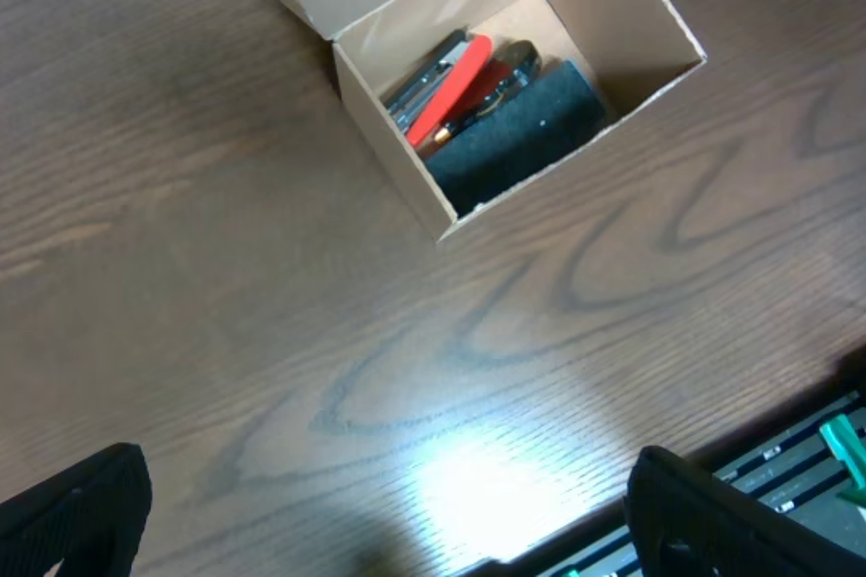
Question: If the robot kept only the left half of the image, would the part of the box at x=627, y=40 still be visible?
Answer: no

Question: If someone accidentally deleted half the image and the part of the box at x=627, y=40 survived, which half went, right or left?
Answer: left

Question: When packing items in order from the camera's right side to its left side, would the gripper be packed before the red marker at x=473, y=58?
Answer: no

